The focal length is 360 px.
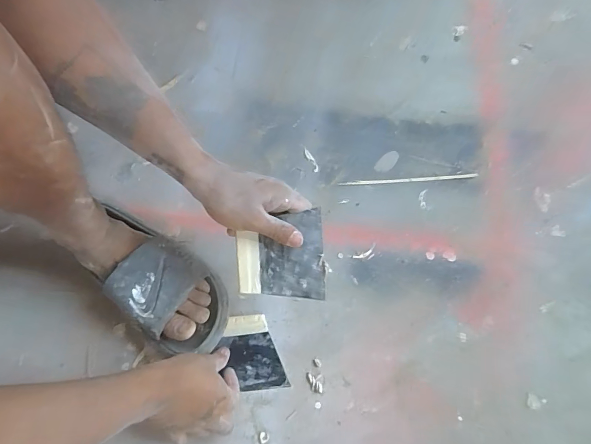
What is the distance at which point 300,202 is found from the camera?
1.346 ft

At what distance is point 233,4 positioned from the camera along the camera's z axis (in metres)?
0.656

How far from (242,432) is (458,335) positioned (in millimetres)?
331

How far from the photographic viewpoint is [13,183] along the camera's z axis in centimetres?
27.4

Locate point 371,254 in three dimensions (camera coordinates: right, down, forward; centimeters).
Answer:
(11.6, 5.0, 55.1)

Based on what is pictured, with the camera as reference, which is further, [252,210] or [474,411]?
[474,411]

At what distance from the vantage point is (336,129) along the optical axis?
59.8 cm

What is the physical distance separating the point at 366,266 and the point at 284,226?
19.9 centimetres

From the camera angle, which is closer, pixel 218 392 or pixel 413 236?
pixel 218 392

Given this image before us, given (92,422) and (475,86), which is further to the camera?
(475,86)

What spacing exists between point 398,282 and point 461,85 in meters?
0.364

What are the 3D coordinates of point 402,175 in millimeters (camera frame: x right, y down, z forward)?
(173, -75, 583)

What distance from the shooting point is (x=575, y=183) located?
586 millimetres

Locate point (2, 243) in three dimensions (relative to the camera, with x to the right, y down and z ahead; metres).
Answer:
(-0.433, 0.032, 0.535)

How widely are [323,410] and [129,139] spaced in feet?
1.373

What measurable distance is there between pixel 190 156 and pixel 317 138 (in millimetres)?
287

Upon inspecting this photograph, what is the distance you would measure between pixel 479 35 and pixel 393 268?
1.542 feet

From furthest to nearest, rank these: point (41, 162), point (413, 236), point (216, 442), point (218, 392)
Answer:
point (413, 236) > point (216, 442) > point (218, 392) > point (41, 162)

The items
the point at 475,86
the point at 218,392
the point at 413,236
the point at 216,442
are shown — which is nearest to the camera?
the point at 218,392

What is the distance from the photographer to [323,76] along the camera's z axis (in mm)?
614

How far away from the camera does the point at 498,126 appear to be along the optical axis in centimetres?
60.8

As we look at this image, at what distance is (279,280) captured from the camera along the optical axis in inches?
16.49

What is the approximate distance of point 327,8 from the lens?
650 mm
